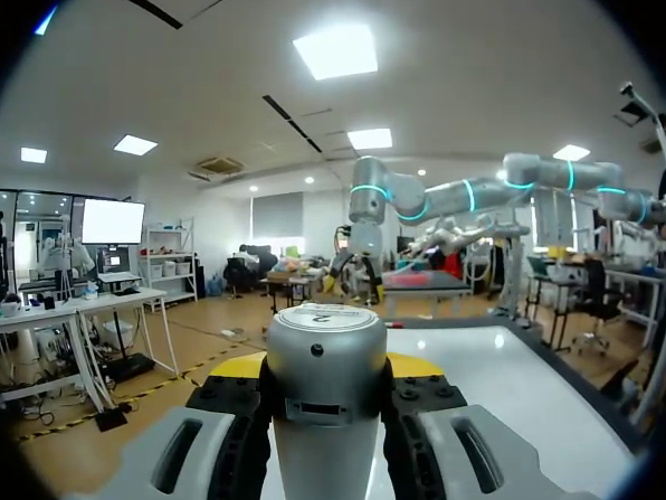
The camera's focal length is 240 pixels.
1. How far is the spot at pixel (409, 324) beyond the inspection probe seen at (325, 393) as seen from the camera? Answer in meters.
0.7 m
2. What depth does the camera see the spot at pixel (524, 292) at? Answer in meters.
2.8 m
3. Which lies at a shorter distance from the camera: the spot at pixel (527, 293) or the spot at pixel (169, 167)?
the spot at pixel (527, 293)
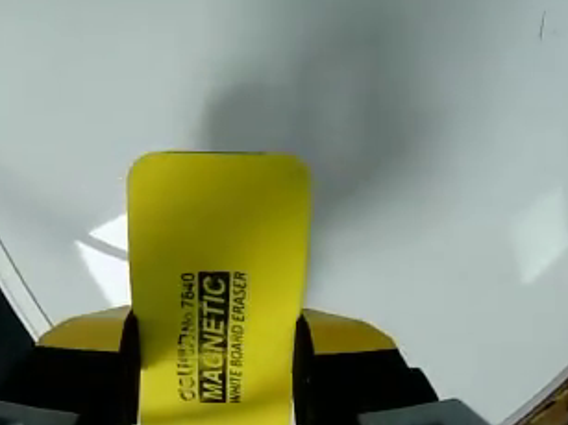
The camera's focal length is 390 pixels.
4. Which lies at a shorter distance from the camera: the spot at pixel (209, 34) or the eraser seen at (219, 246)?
the eraser seen at (219, 246)
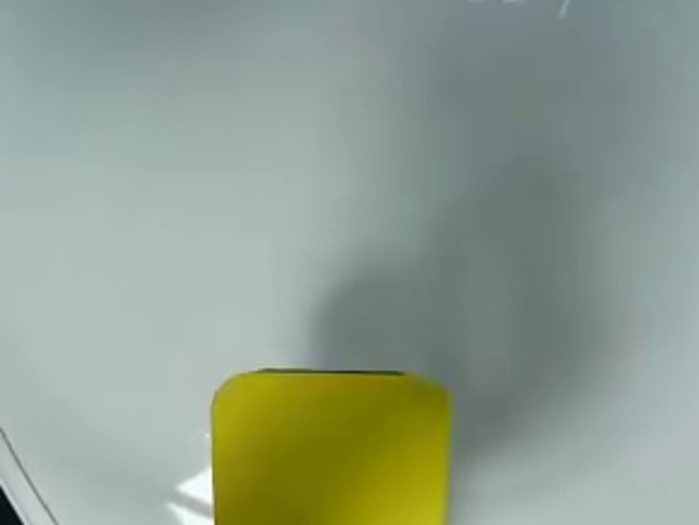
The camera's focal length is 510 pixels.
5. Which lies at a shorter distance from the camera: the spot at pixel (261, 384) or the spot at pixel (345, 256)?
the spot at pixel (261, 384)
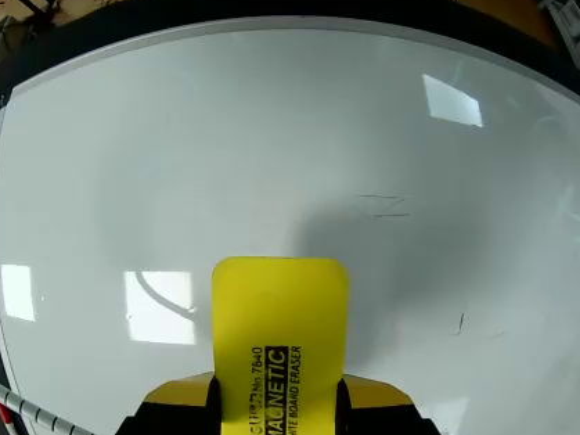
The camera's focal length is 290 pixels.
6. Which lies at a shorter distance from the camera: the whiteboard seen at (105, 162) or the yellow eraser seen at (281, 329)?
the yellow eraser
